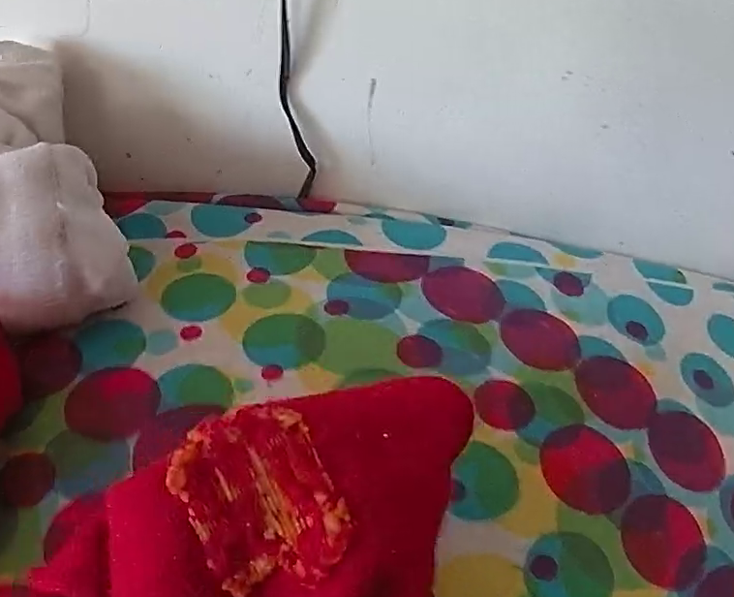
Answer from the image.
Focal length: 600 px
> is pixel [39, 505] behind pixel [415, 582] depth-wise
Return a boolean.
True
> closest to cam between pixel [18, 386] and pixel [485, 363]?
pixel [18, 386]
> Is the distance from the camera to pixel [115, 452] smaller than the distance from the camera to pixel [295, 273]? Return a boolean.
True
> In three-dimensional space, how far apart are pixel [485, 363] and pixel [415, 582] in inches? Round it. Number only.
3
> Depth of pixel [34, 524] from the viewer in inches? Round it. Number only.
4
